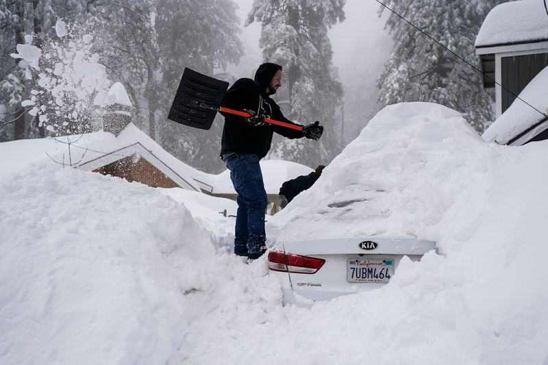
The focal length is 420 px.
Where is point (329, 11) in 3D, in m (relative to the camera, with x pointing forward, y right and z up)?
(29.88, 3.89, 12.08)

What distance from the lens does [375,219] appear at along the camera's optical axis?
3.05 metres

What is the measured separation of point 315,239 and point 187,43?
102ft

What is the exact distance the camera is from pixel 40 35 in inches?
794

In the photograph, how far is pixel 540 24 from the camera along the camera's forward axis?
30.3 feet

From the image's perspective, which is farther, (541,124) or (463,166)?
(541,124)

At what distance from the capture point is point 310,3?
2880 cm

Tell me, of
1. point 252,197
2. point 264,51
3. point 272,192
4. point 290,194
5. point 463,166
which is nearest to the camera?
point 463,166

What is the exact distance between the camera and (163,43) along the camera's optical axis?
31.4m

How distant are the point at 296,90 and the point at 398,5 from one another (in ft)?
27.4

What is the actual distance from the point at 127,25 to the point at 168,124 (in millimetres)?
6753

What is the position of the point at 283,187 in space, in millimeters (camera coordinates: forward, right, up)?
(6004, 131, -78)

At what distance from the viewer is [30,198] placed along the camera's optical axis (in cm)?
339

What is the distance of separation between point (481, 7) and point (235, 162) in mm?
21697

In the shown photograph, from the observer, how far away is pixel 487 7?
2109 centimetres

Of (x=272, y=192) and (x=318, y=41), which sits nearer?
(x=272, y=192)

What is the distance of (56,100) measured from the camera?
811 inches

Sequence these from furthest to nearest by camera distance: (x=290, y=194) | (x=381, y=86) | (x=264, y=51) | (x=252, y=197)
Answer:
1. (x=264, y=51)
2. (x=381, y=86)
3. (x=290, y=194)
4. (x=252, y=197)

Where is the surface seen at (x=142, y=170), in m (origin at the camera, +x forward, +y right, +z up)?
(15.43, -4.78, 0.42)

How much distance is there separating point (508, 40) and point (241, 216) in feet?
26.9

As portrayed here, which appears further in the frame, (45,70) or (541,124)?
(45,70)

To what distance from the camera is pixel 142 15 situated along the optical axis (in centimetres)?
2680

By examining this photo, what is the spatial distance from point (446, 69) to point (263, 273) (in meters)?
21.1
